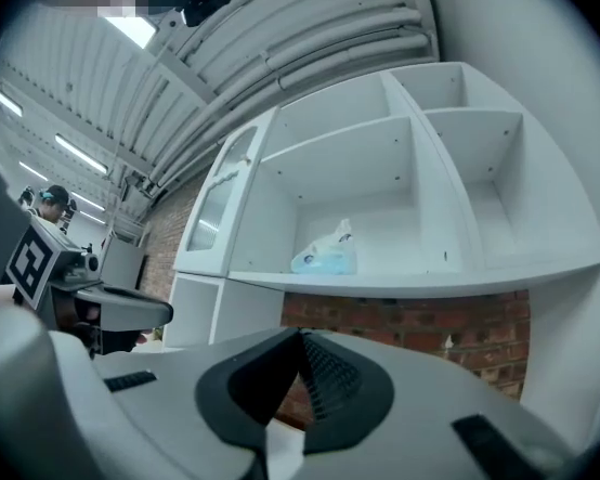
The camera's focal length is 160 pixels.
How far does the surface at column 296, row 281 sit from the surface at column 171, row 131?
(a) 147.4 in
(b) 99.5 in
b
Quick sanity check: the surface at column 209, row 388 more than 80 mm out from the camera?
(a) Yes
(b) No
b
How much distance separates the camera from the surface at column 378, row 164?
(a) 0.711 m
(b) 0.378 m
b
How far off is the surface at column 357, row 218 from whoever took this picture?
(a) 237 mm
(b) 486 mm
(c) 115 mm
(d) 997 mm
b
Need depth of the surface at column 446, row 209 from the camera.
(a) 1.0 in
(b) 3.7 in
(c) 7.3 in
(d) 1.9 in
c
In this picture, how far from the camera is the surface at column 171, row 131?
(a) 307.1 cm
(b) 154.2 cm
b
